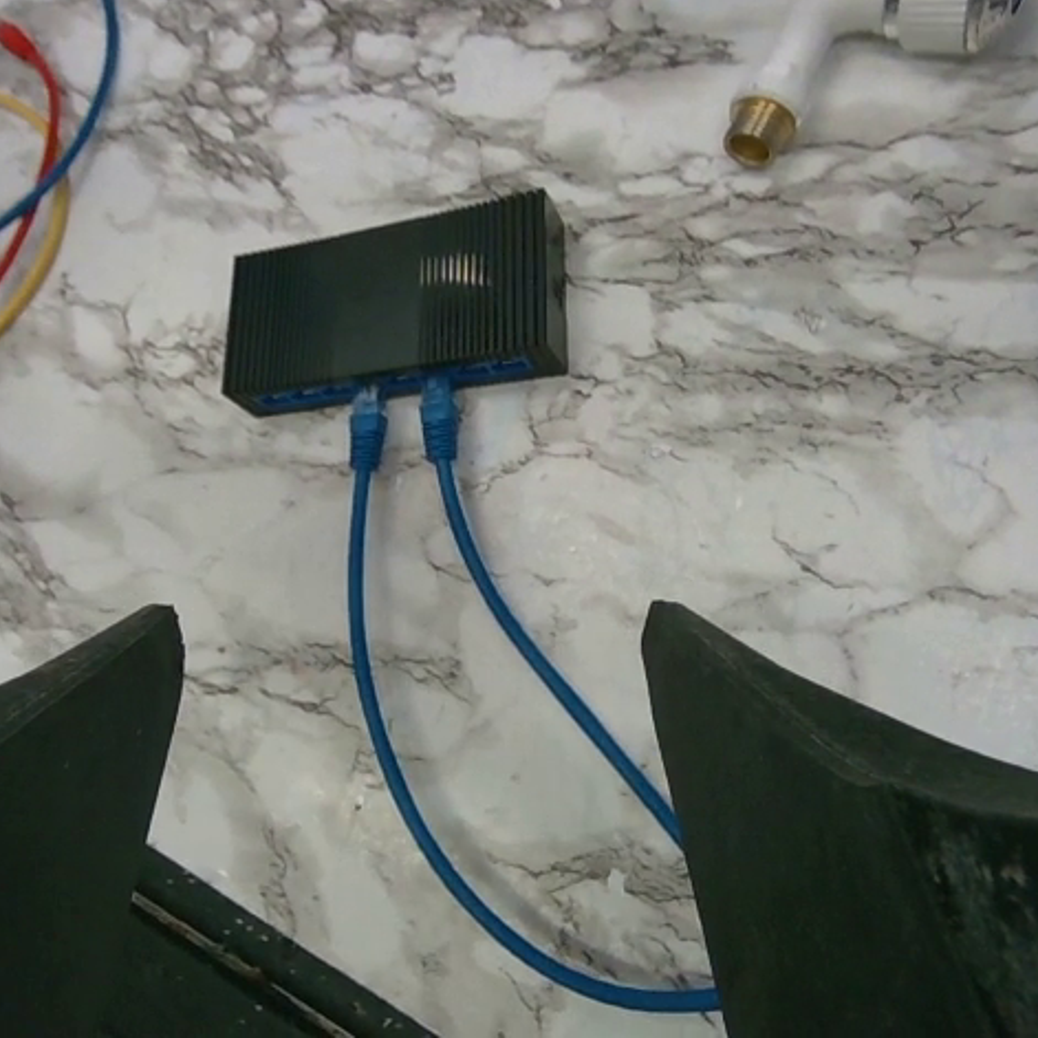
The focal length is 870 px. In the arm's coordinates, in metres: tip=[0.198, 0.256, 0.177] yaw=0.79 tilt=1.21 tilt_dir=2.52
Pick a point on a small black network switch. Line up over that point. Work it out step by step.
Small black network switch: pixel (452, 294)
Where the gripper would land: (612, 707)
Gap right in the picture ≈ -0.044 m
Gap up in the picture ≈ 0.152 m
Picture right, in the arm's axes = (cos(yaw), sin(yaw)) = (cos(0.79), sin(0.79)) = (0.704, 0.710)
Picture up, in the arm's axes = (-sin(yaw), cos(yaw)) = (-0.710, 0.704)
Move = gap right × picture right + gap up × picture up = -0.044 × (0.704, 0.710) + 0.152 × (-0.710, 0.704) = (-0.139, 0.076) m
Target = tip + move = (0.198, 0.256) + (-0.139, 0.076) = (0.059, 0.332) m
Length of the move = √((-0.139)² + 0.076²) = 0.158 m
Lined up already (within 0.02 m)? 0.158 ≥ 0.02, so no
